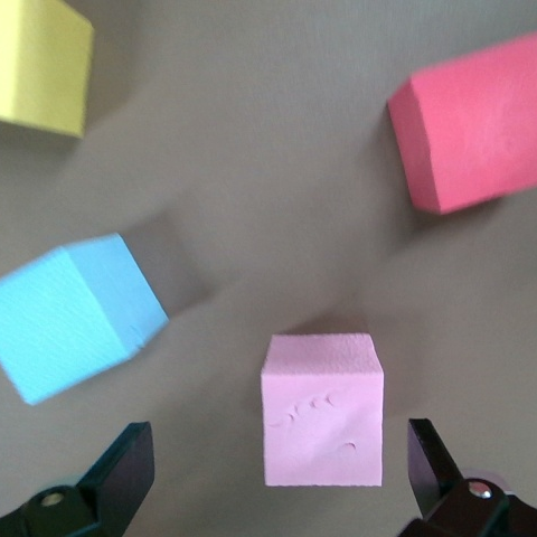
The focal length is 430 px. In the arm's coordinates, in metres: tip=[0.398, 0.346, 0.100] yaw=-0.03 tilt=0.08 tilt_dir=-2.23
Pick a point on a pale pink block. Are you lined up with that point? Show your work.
Pale pink block: at (323, 411)
Spot straight below the gripper: (290, 378)
Offset right in the picture ≈ 0.016 m
Offset up in the picture ≈ -0.017 m
Picture right, in the arm's axes = (cos(yaw), sin(yaw)) = (cos(-0.03), sin(-0.03)) = (1.000, -0.030)
Picture up, in the arm's axes = (-sin(yaw), cos(yaw)) = (0.030, 1.000)
Move = offset right × picture right + offset up × picture up = 0.016 × (1.000, -0.030) + (-0.017) × (0.030, 1.000) = (0.015, -0.017) m
Goal = tip + move = (0.398, 0.346) + (0.015, -0.017) = (0.413, 0.329) m
Distance to move = √(0.015² + (-0.017)²) = 0.023 m
Lined up (within 0.02 m)? 0.023 ≥ 0.02, so no
